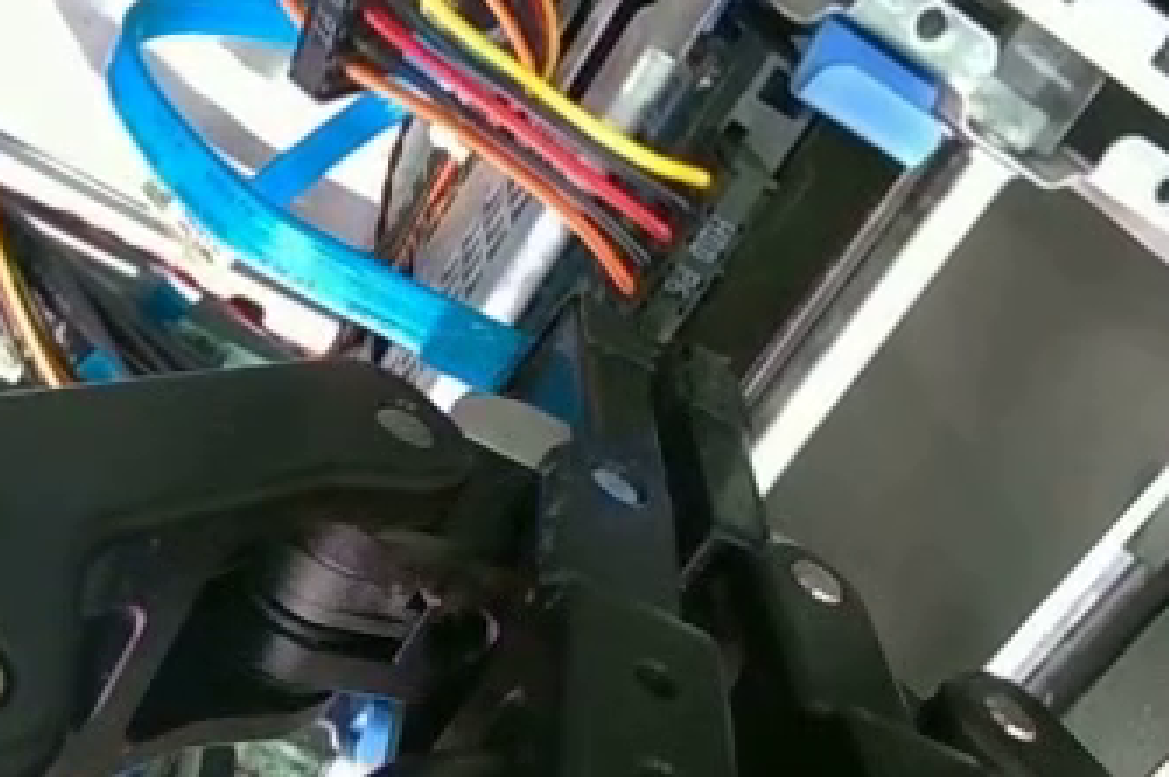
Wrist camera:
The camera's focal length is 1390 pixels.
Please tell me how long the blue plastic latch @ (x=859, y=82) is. Maybe 18 millimetres.
